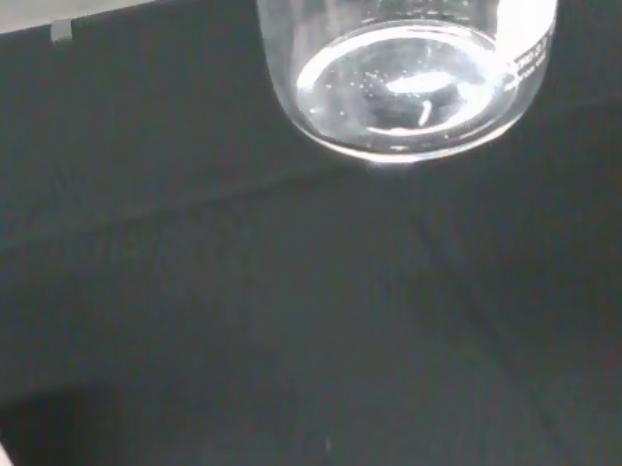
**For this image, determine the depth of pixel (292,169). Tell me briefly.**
Maybe 17.8 inches.

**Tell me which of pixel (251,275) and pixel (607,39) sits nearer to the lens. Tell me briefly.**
Pixel (251,275) is in front.

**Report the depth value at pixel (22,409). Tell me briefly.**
13.4 inches, roughly.

